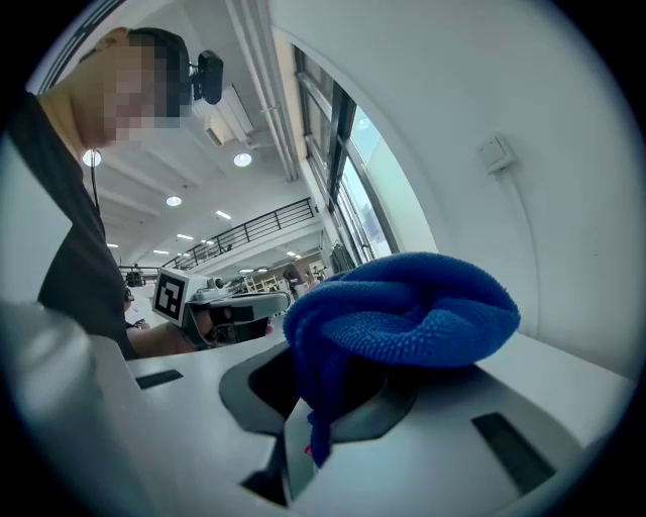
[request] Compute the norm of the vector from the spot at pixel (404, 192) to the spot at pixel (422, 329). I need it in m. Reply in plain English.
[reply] Close to 1.372 m.
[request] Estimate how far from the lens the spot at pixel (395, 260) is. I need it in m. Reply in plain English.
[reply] 0.071 m from the camera.
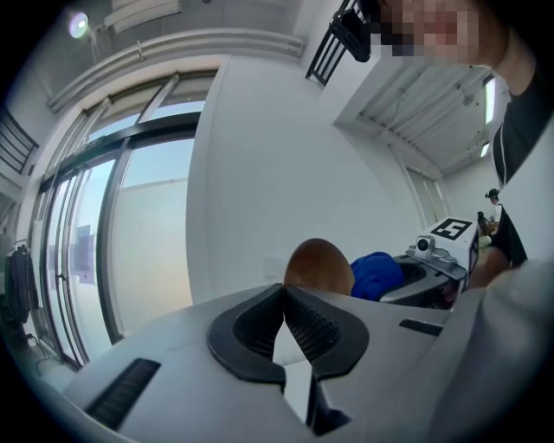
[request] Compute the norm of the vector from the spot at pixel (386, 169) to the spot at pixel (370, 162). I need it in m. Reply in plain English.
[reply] Close to 0.290 m.
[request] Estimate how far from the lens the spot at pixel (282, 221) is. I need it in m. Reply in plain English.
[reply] 0.672 m from the camera.
